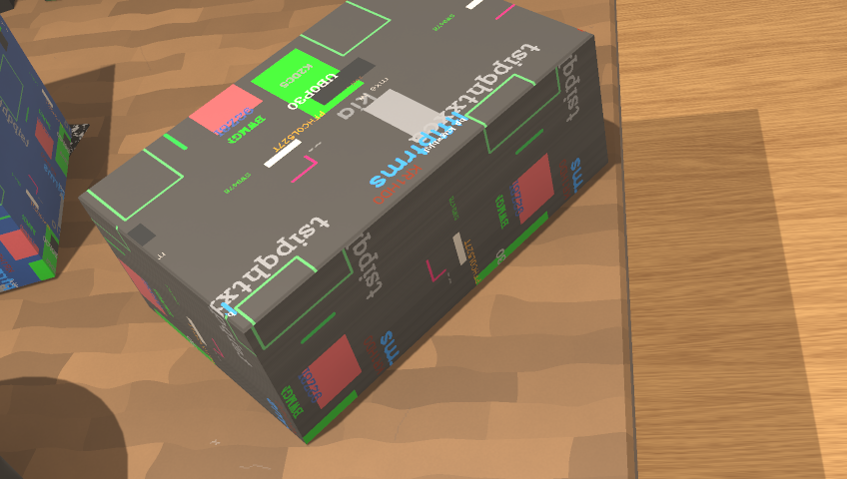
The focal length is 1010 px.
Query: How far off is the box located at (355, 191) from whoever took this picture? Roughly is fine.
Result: approx. 307 millimetres
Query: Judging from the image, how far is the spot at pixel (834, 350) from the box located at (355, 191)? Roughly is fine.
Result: approx. 970 millimetres
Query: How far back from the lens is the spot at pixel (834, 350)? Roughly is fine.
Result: approx. 1136 millimetres
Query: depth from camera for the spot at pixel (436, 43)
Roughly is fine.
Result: approx. 349 millimetres
